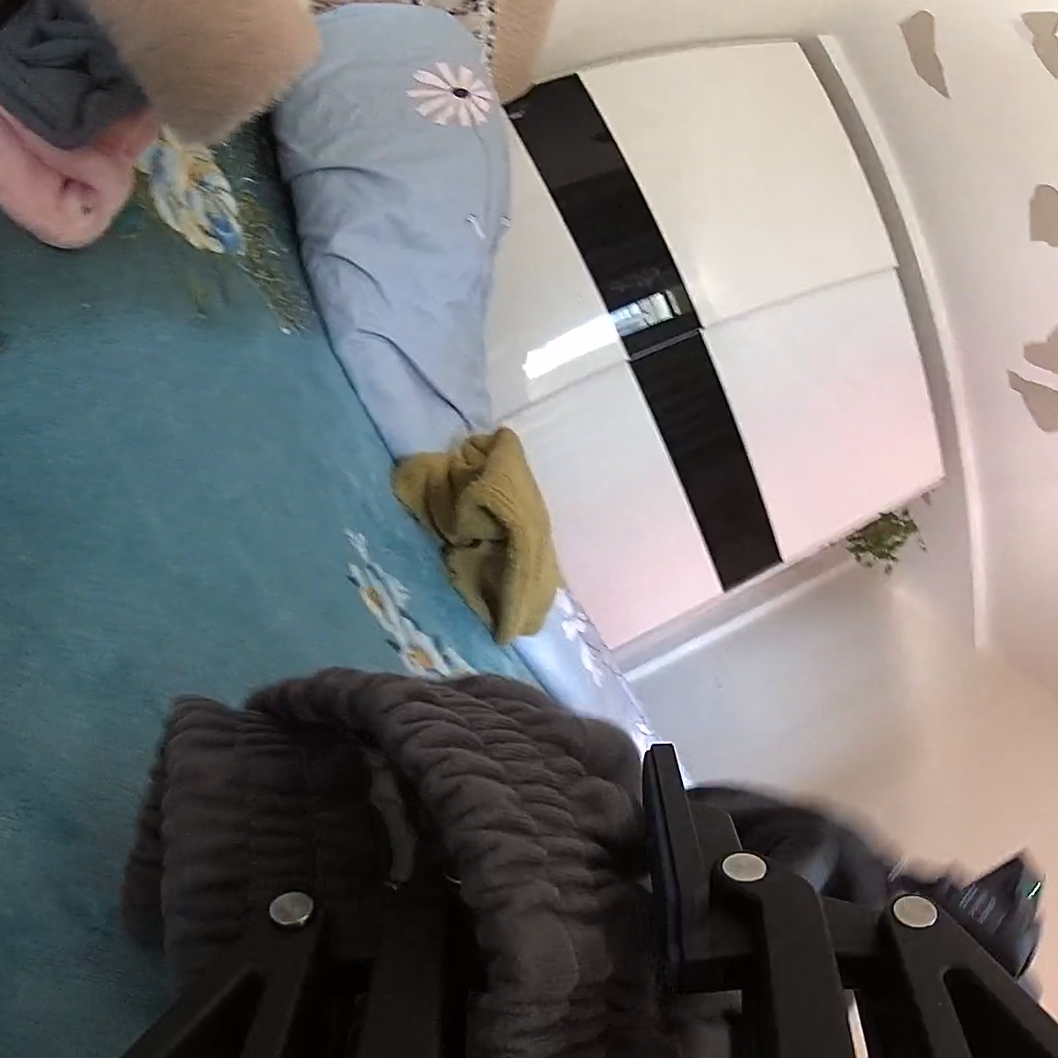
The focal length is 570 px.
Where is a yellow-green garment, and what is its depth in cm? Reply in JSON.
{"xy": [476, 495], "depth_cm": 51.2}
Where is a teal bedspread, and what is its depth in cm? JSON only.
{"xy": [154, 508], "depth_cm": 17.4}
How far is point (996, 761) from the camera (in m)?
2.157
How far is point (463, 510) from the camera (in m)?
0.535
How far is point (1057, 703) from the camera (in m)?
2.137
